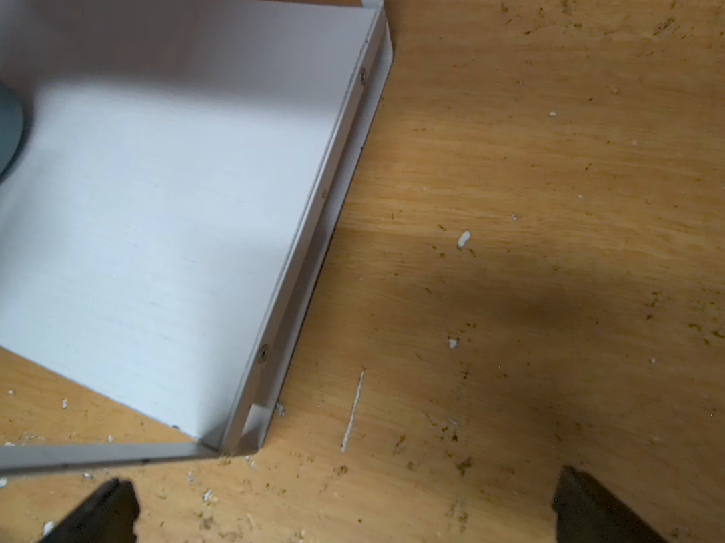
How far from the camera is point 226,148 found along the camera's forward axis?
0.203m

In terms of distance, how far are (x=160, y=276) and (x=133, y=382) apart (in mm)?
42

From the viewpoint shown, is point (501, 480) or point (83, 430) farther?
point (83, 430)

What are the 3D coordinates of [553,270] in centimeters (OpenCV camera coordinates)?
(8.2, -0.1, 19.8)

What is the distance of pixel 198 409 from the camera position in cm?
17.1

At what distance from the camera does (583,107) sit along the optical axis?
0.216 meters

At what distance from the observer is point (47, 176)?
21.9 cm

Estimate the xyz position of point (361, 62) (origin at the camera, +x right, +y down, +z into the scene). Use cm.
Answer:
(-0.1, -9.1, 20.3)

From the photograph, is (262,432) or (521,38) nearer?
(262,432)

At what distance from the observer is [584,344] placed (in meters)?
0.188

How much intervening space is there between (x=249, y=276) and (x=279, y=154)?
5.4 cm

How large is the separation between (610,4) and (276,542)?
0.285 metres

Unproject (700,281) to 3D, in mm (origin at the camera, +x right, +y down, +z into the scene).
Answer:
(134, 3, 188)

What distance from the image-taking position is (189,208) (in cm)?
19.8

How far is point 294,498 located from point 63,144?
0.659ft

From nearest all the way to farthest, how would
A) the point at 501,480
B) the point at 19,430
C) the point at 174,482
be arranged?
the point at 501,480
the point at 174,482
the point at 19,430

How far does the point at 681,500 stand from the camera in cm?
17.0

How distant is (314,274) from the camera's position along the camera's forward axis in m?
0.211

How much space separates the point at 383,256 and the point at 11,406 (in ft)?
0.687

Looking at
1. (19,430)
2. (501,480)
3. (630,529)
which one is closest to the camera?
(630,529)

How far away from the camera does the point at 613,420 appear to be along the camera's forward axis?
0.180 m

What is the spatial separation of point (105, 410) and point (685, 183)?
28.4 centimetres
